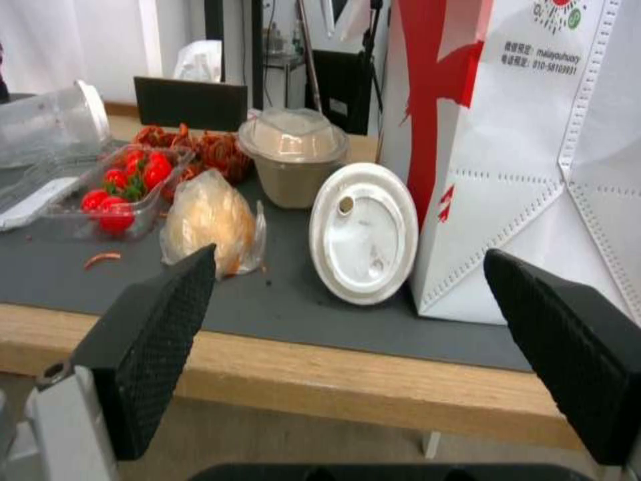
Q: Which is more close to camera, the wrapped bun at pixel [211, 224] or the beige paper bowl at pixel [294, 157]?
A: It's the wrapped bun.
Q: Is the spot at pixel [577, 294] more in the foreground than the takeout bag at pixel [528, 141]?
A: yes
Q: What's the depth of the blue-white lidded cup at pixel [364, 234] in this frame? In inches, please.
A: It's about 10.6 inches away.
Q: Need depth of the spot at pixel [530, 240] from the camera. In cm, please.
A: Approximately 25.1 centimetres.
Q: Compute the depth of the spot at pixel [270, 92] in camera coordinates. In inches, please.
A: Depth: 65.7 inches.
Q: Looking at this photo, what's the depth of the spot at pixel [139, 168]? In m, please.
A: The camera is 0.435 metres from the spot at pixel [139, 168].
